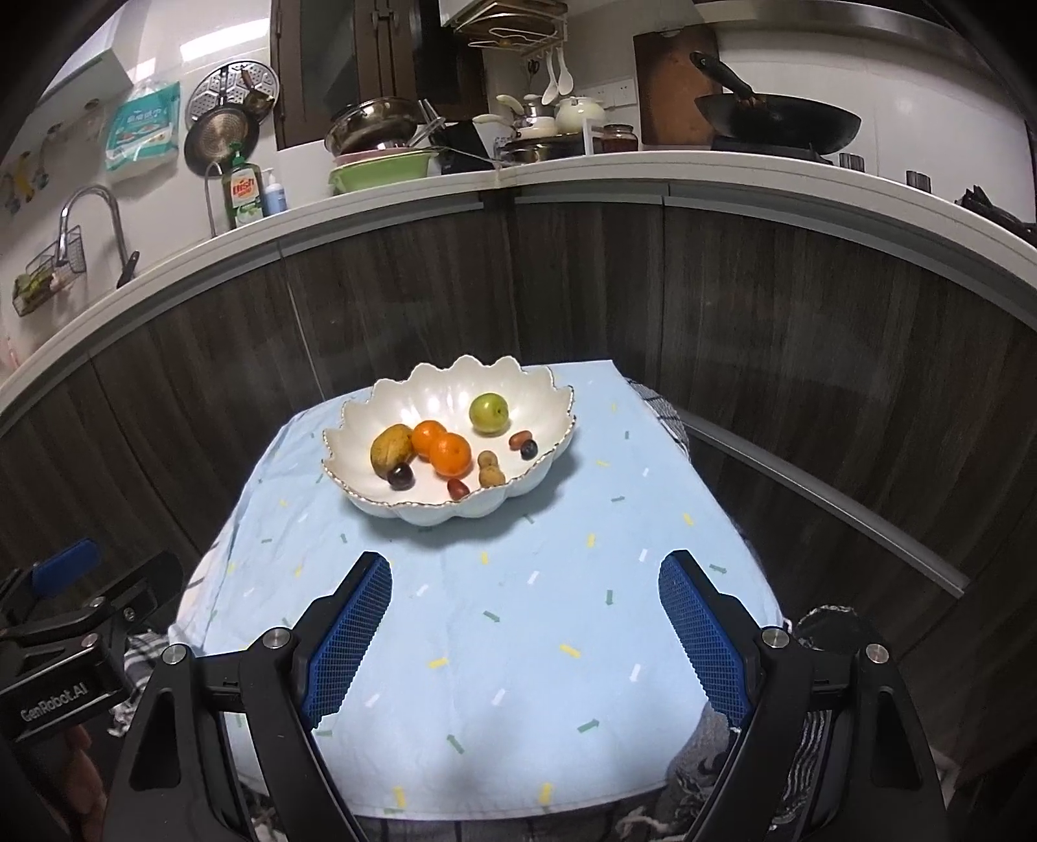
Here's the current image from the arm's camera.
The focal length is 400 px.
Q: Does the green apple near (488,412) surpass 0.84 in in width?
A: Yes.
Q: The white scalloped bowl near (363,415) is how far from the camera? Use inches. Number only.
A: 18.9
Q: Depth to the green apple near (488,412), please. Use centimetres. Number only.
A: 47.0
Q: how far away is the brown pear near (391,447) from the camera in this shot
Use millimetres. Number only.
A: 437
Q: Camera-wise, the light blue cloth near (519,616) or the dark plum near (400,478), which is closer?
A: light blue cloth
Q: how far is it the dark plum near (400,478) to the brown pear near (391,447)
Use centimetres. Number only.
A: 4.4
